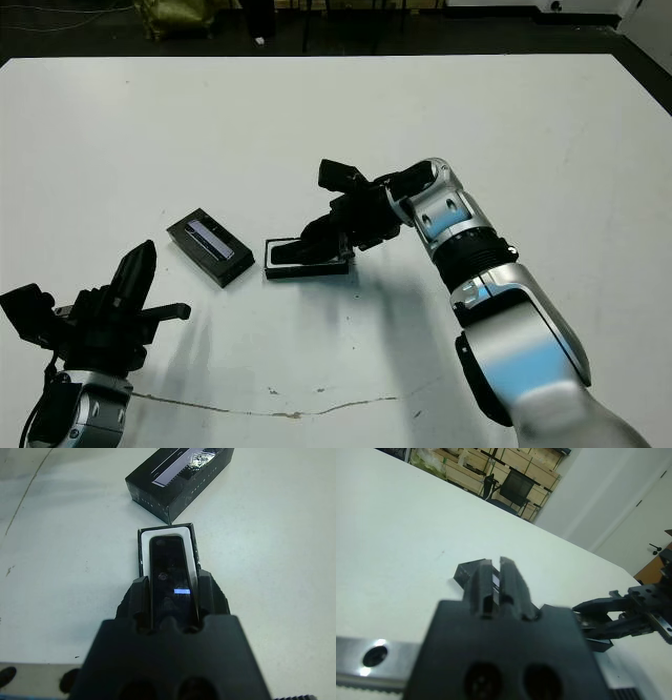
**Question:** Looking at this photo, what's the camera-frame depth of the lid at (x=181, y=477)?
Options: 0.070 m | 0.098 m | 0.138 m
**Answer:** 0.138 m

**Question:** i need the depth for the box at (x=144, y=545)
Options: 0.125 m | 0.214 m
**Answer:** 0.125 m

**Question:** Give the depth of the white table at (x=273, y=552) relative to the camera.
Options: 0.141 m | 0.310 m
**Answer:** 0.141 m

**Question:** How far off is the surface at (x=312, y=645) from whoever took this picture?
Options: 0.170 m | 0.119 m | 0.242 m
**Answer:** 0.119 m

